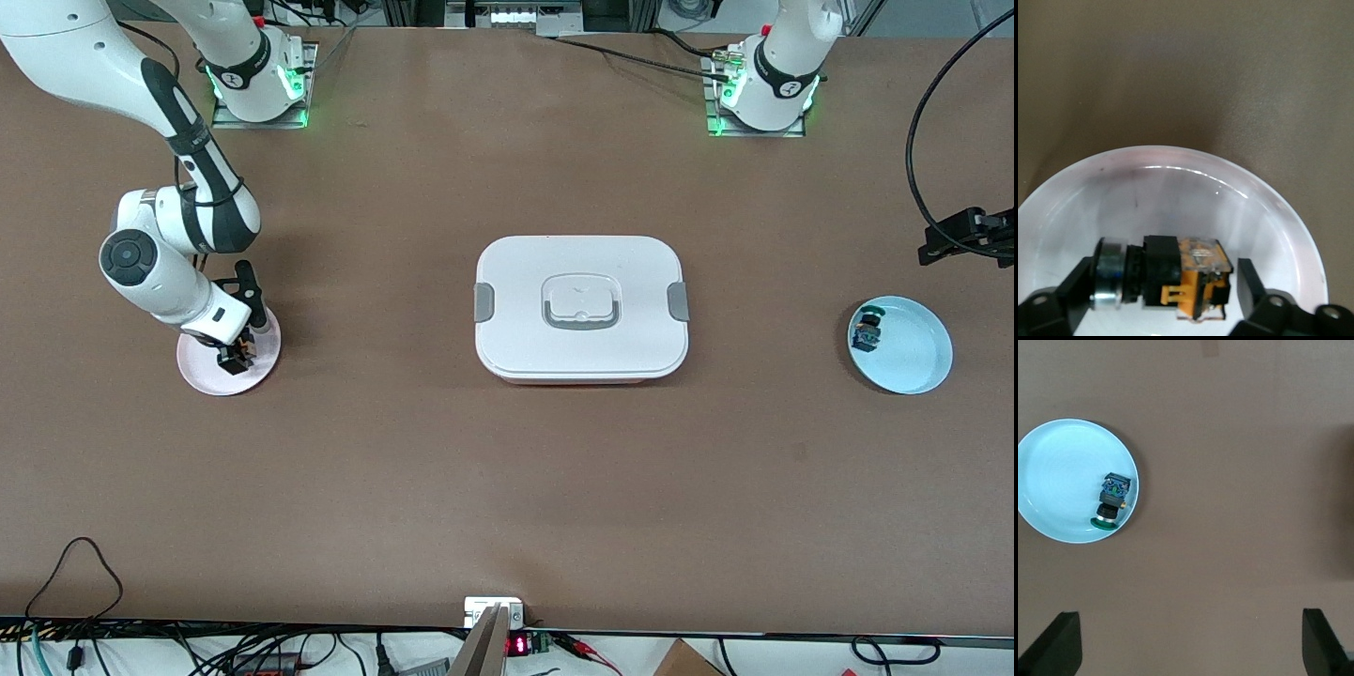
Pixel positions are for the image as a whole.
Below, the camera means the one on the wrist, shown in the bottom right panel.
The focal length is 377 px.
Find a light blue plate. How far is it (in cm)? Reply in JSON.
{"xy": [1050, 472], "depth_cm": 54.7}
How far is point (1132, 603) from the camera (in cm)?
60.0
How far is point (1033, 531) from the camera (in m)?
0.567
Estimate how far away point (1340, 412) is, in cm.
54.8
